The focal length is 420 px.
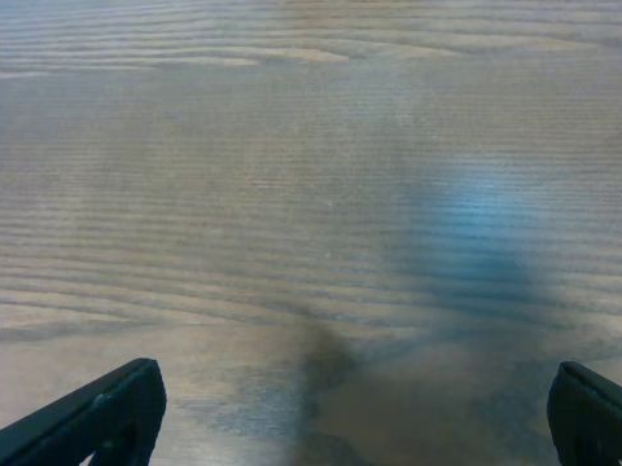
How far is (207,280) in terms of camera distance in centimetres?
21.1

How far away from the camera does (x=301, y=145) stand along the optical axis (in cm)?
24.3

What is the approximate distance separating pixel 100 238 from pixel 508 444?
0.714 ft

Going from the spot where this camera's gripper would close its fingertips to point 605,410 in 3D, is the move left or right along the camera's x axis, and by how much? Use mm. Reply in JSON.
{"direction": "right", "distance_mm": 44}

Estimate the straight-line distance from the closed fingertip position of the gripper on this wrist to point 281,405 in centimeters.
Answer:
9.1

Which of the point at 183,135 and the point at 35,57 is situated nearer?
the point at 183,135

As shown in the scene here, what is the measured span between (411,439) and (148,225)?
168 mm

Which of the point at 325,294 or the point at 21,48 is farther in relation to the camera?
the point at 21,48

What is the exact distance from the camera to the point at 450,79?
0.818ft

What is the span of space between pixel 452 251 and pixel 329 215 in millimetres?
64

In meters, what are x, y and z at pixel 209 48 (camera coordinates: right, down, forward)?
(-0.071, -0.130, 0.304)

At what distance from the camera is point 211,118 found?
10.49 inches

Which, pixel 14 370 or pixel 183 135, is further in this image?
pixel 183 135

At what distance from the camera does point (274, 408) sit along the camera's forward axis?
0.175 meters

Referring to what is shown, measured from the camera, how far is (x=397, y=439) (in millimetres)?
160

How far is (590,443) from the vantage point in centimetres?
7.6

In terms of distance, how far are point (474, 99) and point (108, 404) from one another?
23.4 cm

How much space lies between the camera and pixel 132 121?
0.909ft

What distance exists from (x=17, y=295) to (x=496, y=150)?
10.20 inches

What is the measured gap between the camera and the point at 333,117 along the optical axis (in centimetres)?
25.0

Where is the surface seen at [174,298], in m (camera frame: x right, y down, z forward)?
(-0.065, 0.031, 0.209)

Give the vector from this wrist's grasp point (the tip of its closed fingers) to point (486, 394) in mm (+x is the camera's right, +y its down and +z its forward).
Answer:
(62, 31, 66)

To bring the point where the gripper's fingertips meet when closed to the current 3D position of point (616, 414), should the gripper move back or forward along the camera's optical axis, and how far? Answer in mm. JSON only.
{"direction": "back", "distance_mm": 28}

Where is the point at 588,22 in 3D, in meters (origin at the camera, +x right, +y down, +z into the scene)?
(0.180, -0.137, 0.254)

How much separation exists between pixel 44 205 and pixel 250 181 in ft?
0.395

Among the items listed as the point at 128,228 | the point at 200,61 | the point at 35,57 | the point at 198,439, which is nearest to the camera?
the point at 198,439

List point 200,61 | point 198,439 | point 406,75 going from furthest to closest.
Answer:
1. point 200,61
2. point 406,75
3. point 198,439
